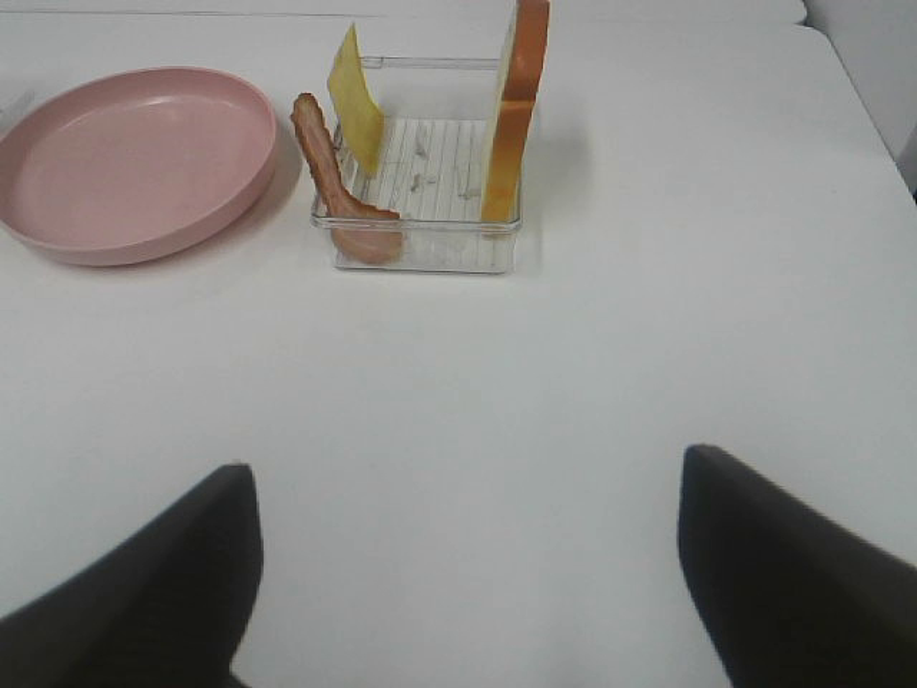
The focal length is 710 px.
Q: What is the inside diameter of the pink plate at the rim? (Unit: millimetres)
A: 195 millimetres.
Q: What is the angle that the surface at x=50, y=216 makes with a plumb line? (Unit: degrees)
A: 85°.
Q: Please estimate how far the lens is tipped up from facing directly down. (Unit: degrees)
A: 38°.
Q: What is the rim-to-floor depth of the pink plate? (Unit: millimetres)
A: 23 millimetres.
